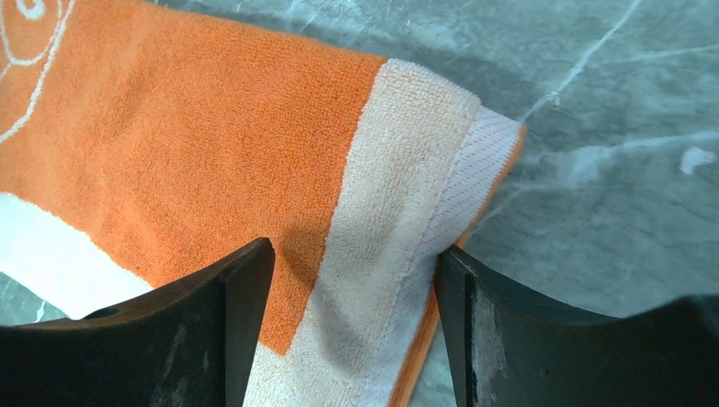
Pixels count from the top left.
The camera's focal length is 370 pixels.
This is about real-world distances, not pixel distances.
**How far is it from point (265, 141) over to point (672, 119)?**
Approximately 15 centimeters.

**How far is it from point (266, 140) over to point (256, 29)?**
Approximately 5 centimeters.

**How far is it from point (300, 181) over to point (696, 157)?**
Approximately 14 centimeters.

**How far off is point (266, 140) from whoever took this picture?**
Approximately 15 centimeters.

